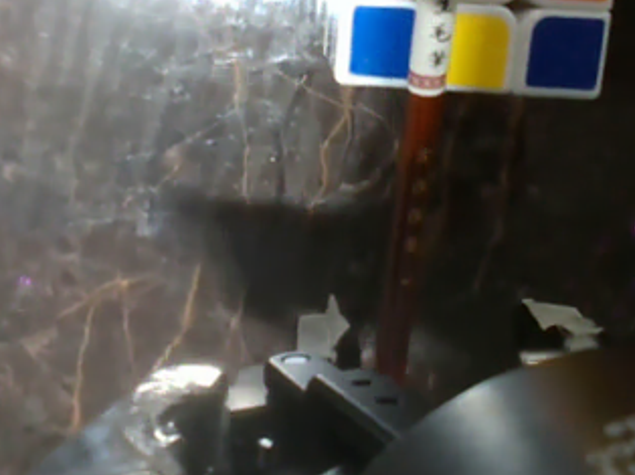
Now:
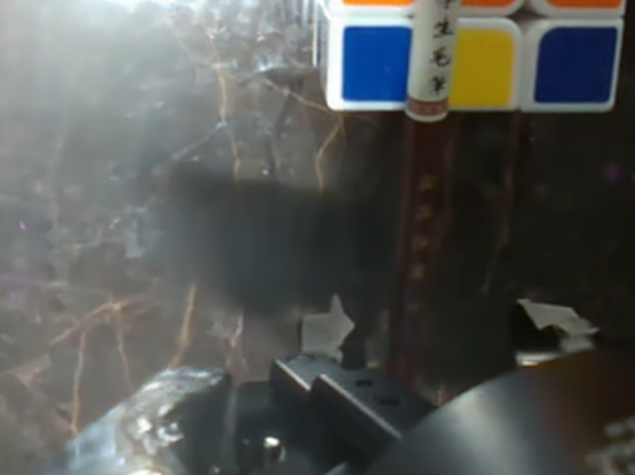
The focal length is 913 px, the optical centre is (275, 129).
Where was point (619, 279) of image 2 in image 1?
[606, 283]
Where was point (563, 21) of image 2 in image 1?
[555, 11]
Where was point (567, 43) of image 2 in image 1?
[558, 32]
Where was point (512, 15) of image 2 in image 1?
[508, 3]
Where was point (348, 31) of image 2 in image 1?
[358, 10]
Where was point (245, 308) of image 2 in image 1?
[246, 294]
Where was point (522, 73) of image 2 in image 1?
[516, 58]
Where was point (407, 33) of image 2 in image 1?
[411, 13]
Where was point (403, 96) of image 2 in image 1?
[405, 72]
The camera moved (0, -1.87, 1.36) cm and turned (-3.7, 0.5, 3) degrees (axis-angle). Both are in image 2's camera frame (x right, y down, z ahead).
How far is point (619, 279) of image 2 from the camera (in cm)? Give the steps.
Same point in image 1: (606, 283)
Lens distortion: small
With the camera's turn undone = (606, 283) rotated by (3.7, -0.5, -3) degrees = (600, 206)
Parallax in y = 206 - 279 = -73 px
Pixels from centre = 206 - 129 = 77 px
Depth = (focal length · move down - pixels from centre · move ahead) / parallax = (913 · (-1.87) - 77 · 1.36) / (-73) = (-1707.31 - 104.72) / (-73) = -1812.03 / (-73) = 24.8 cm
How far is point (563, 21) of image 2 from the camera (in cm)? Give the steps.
Same point in image 1: (555, 11)
Lens distortion: small
With the camera's turn undone = (555, 11) rotated by (3.7, -0.5, -3) degrees = (541, -64)
Parallax in y = -64 - 21 = -85 px
Pixels from centre = -64 - 129 = -193 px
Depth = (focal length · move down - pixels from centre · move ahead) / parallax = (913 · (-1.87) - (-193) · 1.36) / (-85) = (-1707.31 - (-262.48)) / (-85) = -1444.83 / (-85) = 17.0 cm
